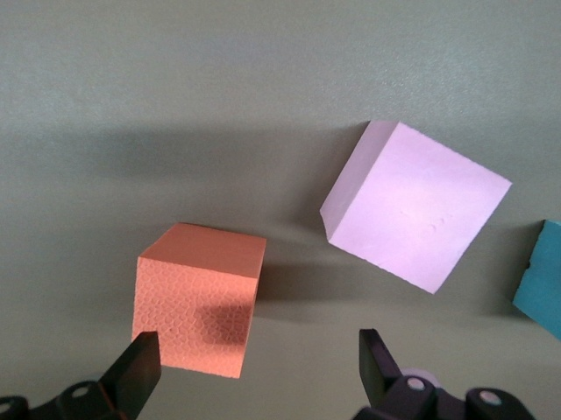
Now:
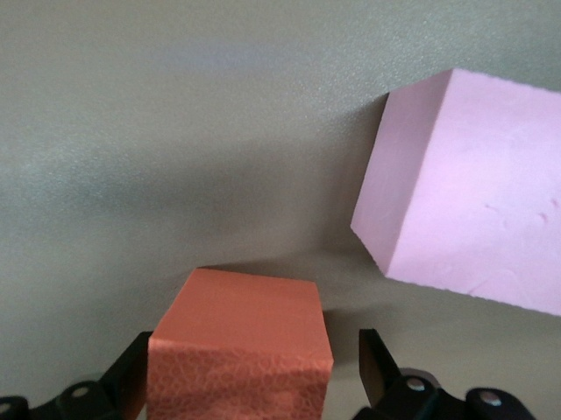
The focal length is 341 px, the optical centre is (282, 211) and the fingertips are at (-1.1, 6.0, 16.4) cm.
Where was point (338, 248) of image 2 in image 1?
[308, 224]
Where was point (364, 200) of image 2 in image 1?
[333, 193]
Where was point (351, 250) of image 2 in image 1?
[317, 227]
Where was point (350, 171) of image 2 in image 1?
[329, 170]
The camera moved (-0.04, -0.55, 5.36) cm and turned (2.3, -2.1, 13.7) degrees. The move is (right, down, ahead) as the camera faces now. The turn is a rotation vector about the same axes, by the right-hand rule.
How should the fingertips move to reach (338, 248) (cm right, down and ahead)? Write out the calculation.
Match in image 1: (308, 224)
Lens distortion: small
Without the rotation = (308, 224) rotated by (-2.3, 2.1, -13.7) degrees = (325, 230)
Parallax in y = 230 - 248 = -18 px
Pixels from centre = 230 - 211 = 19 px
Depth = (focal length * move down - pixels from centre * move ahead) / parallax = (341 * (-0.55) - 19 * 5.36) / (-18) = (-187.55 - 101.84) / (-18) = -289.39 / (-18) = 16.1 cm
Right of the camera = (x - centre x) * depth / focal length = (338 - 282) * 16.1 / 341 = 2.6 cm
Down from the camera = (y - centre y) * depth / focal length = (248 - 211) * 16.1 / 341 = 1.7 cm
Offset = (right, down, depth) - fingertips = (2.6, 1.7, 16.1) - (-1.1, 6.0, 16.4) = (3.7, -4.3, -0.3) cm
Between the fingers? no
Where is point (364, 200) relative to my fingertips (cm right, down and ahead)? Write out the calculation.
Match in image 1: (333, 193)
Lens distortion: small
Without the rotation = (333, 193) rotated by (-2.3, 2.1, -13.7) degrees = (341, 193)
Parallax in x = 341 - 364 = -23 px
Pixels from centre = 341 - 282 = 59 px
Depth = (focal length * move right - pixels from centre * move ahead) / parallax = (341 * (-0.04) - 59 * 5.36) / (-23) = (-13.64 - 316.24) / (-23) = -329.88 / (-23) = 14.3 cm
Right of the camera = (x - centre x) * depth / focal length = (364 - 282) * 14.3 / 341 = 3.4 cm
Down from the camera = (y - centre y) * depth / focal length = (200 - 211) * 14.3 / 341 = -0.5 cm
Offset = (right, down, depth) - fingertips = (3.4, -0.5, 14.3) - (-1.1, 6.0, 16.4) = (4.5, -6.5, -2.1) cm
Between the fingers? no
